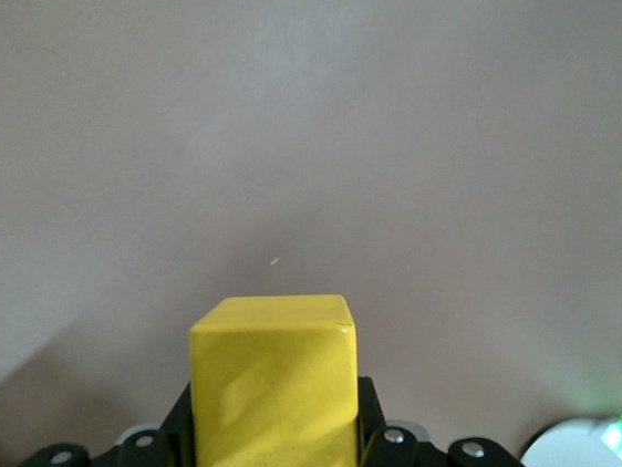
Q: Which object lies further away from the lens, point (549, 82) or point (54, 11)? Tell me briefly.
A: Comparing point (549, 82) with point (54, 11), the object at greater depth is point (549, 82).
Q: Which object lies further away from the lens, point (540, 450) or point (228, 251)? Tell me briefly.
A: Comparing point (540, 450) with point (228, 251), the object at greater depth is point (540, 450).
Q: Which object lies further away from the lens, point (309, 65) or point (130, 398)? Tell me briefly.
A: Comparing point (309, 65) with point (130, 398), the object at greater depth is point (130, 398).
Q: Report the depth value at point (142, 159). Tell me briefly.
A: Looking through the camera, point (142, 159) is about 46 cm away.
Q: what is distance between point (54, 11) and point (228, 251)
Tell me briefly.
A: The 3D distance between point (54, 11) and point (228, 251) comes to 30 cm.
